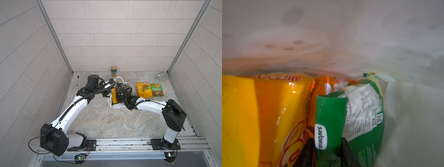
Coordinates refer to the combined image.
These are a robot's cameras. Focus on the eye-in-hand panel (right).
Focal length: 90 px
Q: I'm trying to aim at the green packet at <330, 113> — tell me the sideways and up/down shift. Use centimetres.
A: 0.5 right, 3.7 up
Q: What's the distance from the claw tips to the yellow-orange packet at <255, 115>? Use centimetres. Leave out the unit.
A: 6.6
